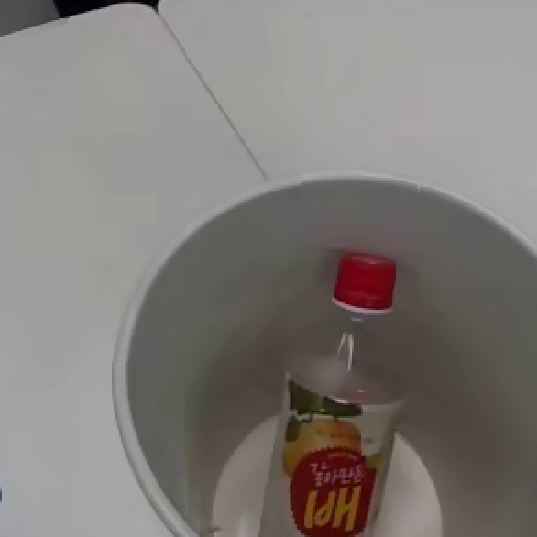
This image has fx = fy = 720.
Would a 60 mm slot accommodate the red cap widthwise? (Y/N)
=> Y
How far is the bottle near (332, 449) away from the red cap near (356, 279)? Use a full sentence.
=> The 3D distance between the bottle near (332, 449) and the red cap near (356, 279) comes to 90 mm.
